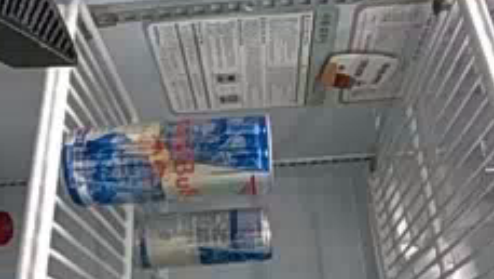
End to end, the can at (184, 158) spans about one hundred twenty-nine millimetres.
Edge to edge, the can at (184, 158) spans forty-nine millimetres.
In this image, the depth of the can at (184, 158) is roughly two hundred eighty-eight millimetres.
